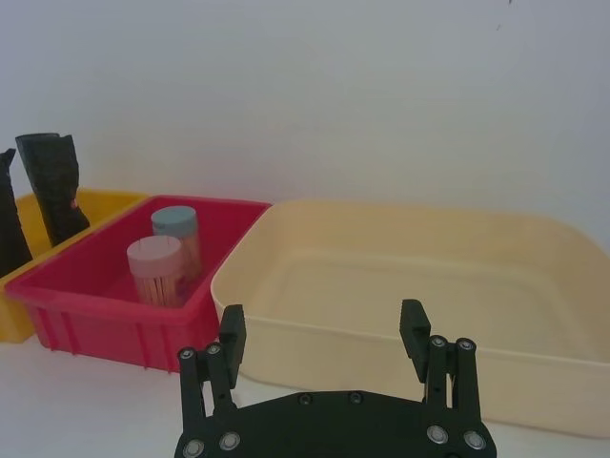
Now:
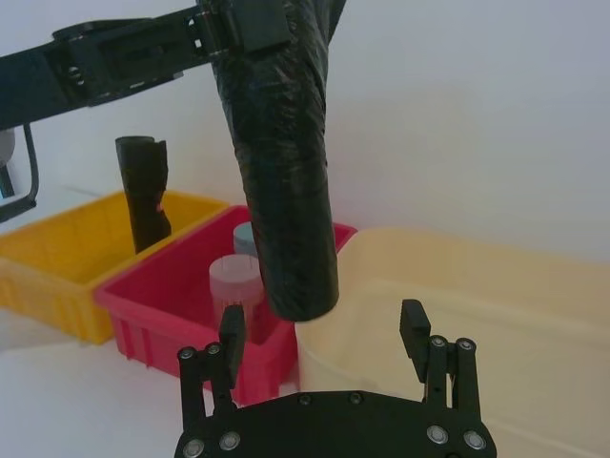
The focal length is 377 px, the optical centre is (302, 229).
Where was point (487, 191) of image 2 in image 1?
[382, 158]
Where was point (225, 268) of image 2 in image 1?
[143, 249]
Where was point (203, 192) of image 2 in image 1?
[121, 187]
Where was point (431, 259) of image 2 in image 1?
[341, 224]
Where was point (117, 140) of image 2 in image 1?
[17, 138]
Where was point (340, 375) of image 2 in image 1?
[252, 319]
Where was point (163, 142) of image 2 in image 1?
[69, 137]
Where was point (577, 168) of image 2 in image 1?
[450, 131]
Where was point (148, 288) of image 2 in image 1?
[68, 280]
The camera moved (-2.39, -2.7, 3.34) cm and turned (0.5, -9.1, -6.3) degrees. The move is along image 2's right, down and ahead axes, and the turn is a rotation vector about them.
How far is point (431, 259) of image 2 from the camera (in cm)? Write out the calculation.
Match in image 1: (341, 224)
Lens distortion: small
Corrected for the turn = (341, 224) rotated by (-0.5, 9.1, 6.3) degrees = (403, 235)
Parallax in x = 403 − 431 = -28 px
Pixels from centre = 403 − 302 = 101 px
Depth = (focal length × move right − pixels from centre × move ahead) / parallax = (377 × (-2.39) − 101 × 3.34) / (-28) = (-901.03 − 337.34) / (-28) = -1238.37 / (-28) = 44.2 cm
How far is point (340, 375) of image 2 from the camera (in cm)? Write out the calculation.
Match in image 1: (252, 319)
Lens distortion: small
Corrected for the turn = (252, 319) rotated by (-0.5, 9.1, 6.3) degrees = (302, 319)
Parallax in y = 319 − 375 = -56 px
Pixels from centre = 319 − 229 = 90 px
Depth = (focal length × move down − pixels from centre × move ahead) / parallax = (377 × (-2.7) − 90 × 3.34) / (-56) = (-1017.9 − 300.6) / (-56) = -1318.5 / (-56) = 23.5 cm
